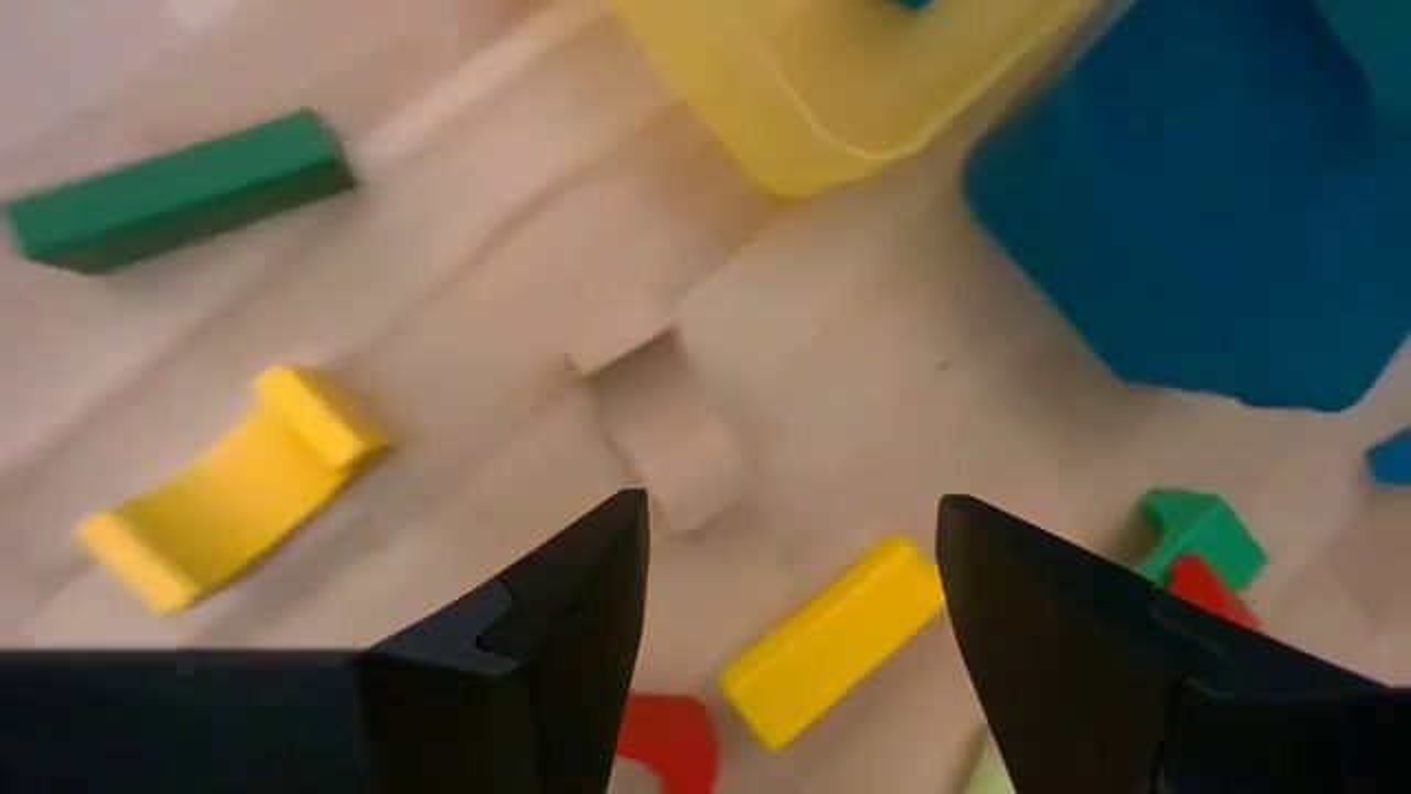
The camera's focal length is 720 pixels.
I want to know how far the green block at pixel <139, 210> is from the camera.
~6.8 inches

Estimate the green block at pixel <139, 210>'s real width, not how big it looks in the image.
~1.0 inches

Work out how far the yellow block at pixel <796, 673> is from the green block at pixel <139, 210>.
~8.4 inches

